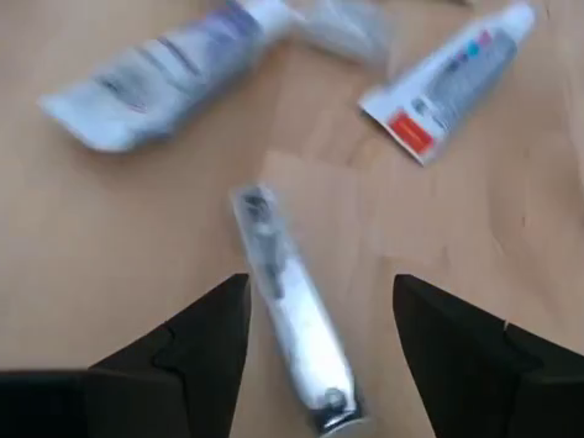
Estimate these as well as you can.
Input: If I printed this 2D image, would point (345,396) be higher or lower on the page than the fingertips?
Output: lower
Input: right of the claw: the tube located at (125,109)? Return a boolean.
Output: false
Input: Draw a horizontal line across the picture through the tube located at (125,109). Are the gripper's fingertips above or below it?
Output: below
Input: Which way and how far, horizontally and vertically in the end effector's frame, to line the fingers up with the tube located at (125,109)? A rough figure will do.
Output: left: 6 centimetres / up: 5 centimetres
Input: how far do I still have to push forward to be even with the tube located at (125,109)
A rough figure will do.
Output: ~4 centimetres
